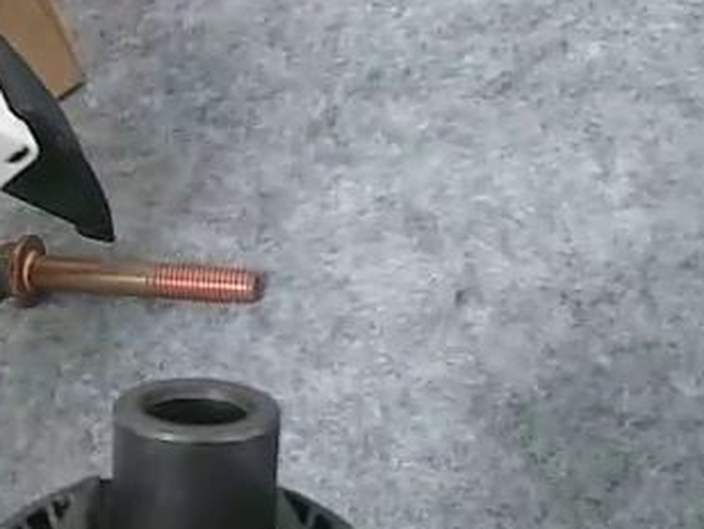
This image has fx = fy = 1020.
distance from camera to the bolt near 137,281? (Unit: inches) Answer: 11.0
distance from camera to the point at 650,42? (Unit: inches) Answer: 11.8
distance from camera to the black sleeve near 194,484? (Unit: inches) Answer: 4.2
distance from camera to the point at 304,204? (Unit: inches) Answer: 11.6
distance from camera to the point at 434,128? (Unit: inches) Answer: 11.8
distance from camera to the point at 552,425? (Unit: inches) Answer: 9.8
